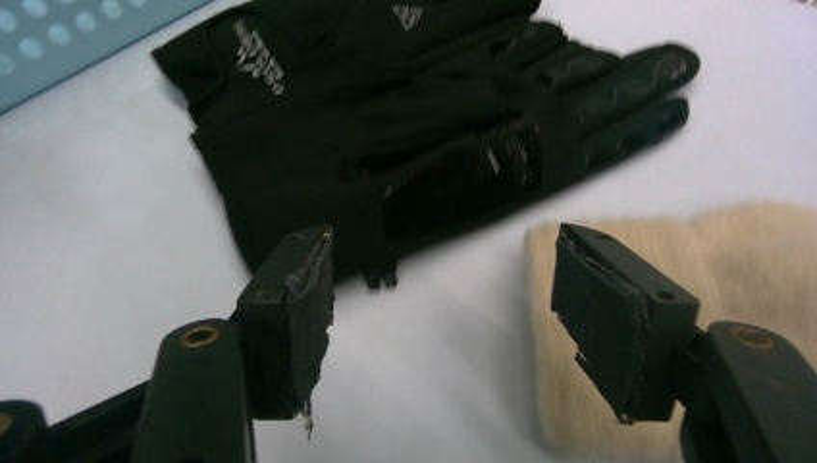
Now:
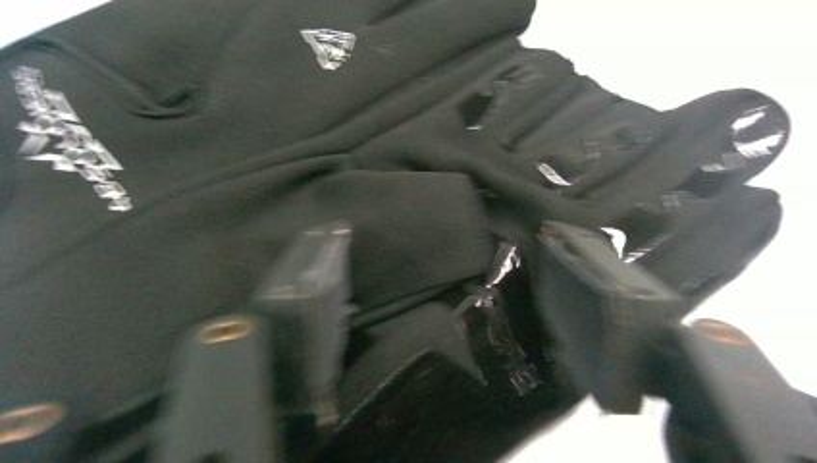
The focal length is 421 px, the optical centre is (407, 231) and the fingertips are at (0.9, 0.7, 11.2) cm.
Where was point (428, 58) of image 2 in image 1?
[469, 23]
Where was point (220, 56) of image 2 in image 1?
[344, 18]
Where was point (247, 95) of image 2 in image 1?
[359, 39]
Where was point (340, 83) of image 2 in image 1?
[414, 35]
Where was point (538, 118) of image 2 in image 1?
[538, 55]
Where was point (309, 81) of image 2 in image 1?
[395, 34]
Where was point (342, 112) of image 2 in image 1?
[415, 51]
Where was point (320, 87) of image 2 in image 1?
[402, 37]
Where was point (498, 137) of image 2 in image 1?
[511, 62]
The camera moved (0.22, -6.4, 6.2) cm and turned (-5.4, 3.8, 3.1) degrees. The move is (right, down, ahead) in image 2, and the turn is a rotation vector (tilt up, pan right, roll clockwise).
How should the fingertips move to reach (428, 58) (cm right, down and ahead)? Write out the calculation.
In image 1: (469, 23)
Lens distortion: small
Without the rotation = (469, 23) rotated by (5.4, -3.8, -3.1) degrees = (430, -30)
Disparity in y = -30 − 58 = -88 px
Pixels from centre = -30 − 231 = -261 px
Depth = (focal length × move down − pixels from centre × move ahead) / disparity = (421 × (-6.4) − (-261) × 6.2) / (-88) = (-2694.4 − (-1618.2)) / (-88) = -1076.2 / (-88) = 12.2 cm
Right of the camera = (x − centre x) × depth / focal length = (428 − 407) × 12.2 / 421 = 0.6 cm
Down from the camera = (y − centre y) × depth / focal length = (58 − 231) × 12.2 / 421 = -5.0 cm
From the fingertips = (right, down, depth) − fingertips = (0.6, -5.0, 12.2) − (0.9, 0.7, 11.2) = (-0.3, -5.7, 1.0) cm
Is that point where the fingertips would close? no
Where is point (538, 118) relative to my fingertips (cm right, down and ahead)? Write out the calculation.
In image 1: (538, 55)
Lens distortion: small
Without the rotation = (538, 55) rotated by (5.4, -3.8, -3.1) degrees = (502, 4)
Disparity in y = 4 − 118 = -114 px
Pixels from centre = 4 − 231 = -227 px
Depth = (focal length × move down − pixels from centre × move ahead) / disparity = (421 × (-6.4) − (-227) × 6.2) / (-114) = (-2694.4 − (-1407.4)) / (-114) = -1287 / (-114) = 11.3 cm
Right of the camera = (x − centre x) × depth / focal length = (538 − 407) × 11.3 / 421 = 3.5 cm
Down from the camera = (y − centre y) × depth / focal length = (118 − 231) × 11.3 / 421 = -3.0 cm
From the fingertips = (right, down, depth) − fingertips = (3.5, -3.0, 11.3) − (0.9, 0.7, 11.2) = (2.6, -3.7, 0.1) cm
Is that point where the fingertips would close? no
